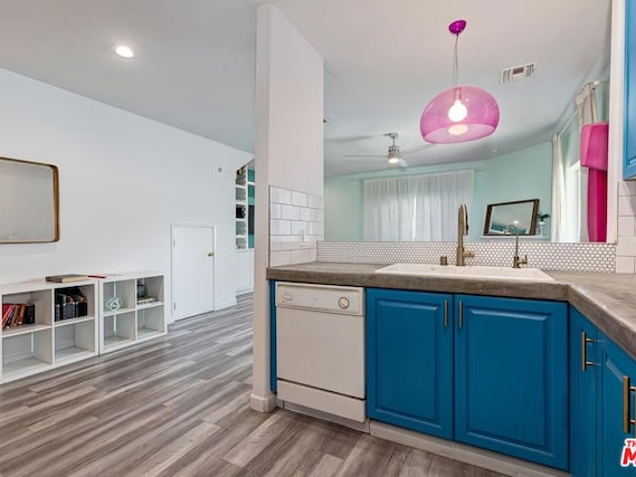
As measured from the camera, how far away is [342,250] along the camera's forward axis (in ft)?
8.12

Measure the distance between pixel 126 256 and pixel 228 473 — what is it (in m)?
2.88

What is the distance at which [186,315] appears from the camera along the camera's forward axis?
441 centimetres

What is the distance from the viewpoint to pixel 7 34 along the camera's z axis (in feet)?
7.37

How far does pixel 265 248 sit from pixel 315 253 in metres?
0.59

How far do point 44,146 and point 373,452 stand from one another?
3655 mm

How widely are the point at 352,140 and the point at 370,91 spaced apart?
4.86ft

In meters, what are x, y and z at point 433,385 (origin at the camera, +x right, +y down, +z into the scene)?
(0.57, 0.73, 1.60)

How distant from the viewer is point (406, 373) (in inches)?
65.5

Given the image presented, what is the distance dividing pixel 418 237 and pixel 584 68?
2.29 metres

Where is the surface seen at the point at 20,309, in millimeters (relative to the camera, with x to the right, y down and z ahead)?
(-2479, 598, 2701)

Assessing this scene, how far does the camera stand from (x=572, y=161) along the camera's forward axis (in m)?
2.91

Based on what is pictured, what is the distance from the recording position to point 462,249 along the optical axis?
6.63ft

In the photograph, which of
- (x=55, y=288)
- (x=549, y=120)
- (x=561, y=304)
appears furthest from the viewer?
(x=549, y=120)

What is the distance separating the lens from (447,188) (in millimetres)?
4343

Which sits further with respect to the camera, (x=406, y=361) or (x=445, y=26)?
(x=445, y=26)

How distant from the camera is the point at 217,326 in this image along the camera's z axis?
4.02m

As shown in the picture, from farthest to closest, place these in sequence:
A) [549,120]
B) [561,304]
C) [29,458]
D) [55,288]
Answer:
[549,120] > [55,288] > [29,458] > [561,304]

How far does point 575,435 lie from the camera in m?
1.29

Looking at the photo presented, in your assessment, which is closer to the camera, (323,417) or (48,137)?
(323,417)

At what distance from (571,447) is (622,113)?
1.61 meters

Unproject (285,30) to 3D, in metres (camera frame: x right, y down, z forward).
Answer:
(-0.22, -1.38, 2.16)

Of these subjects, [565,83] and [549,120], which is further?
[549,120]
